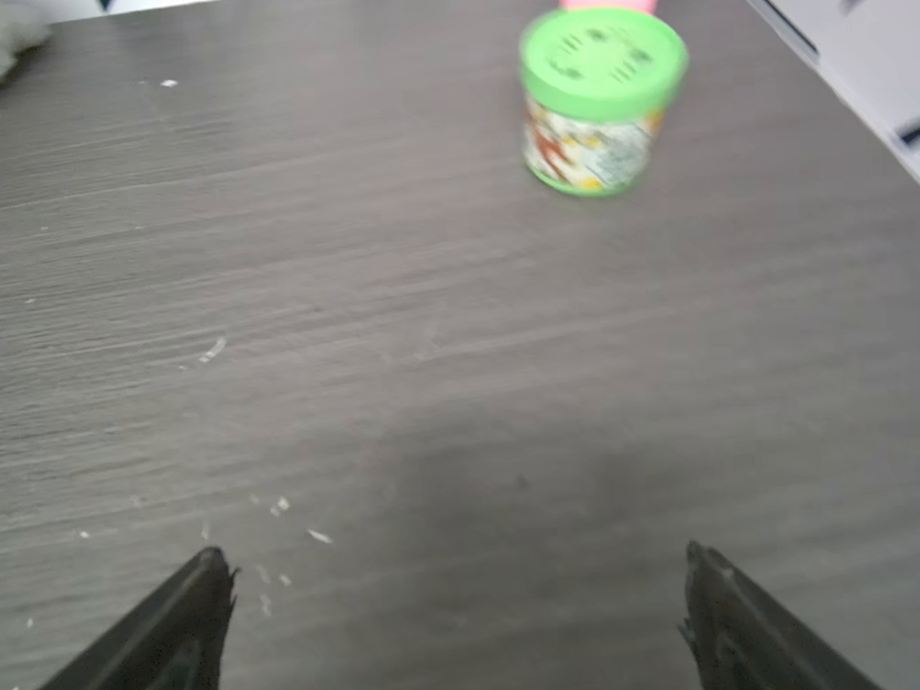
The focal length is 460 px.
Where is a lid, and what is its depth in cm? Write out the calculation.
Pixel: (603, 59)
Opposite edges: (522, 64), (686, 64)
Size in the image = 686 − 522 = 164 px
Real size ≈ 6.8 cm
Depth = focal length × real size ÷ size in the image = 460 × 6.8 ÷ 164 = 19.1 cm
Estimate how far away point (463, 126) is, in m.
0.26
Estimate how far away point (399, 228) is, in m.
0.23
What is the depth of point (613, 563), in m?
0.14
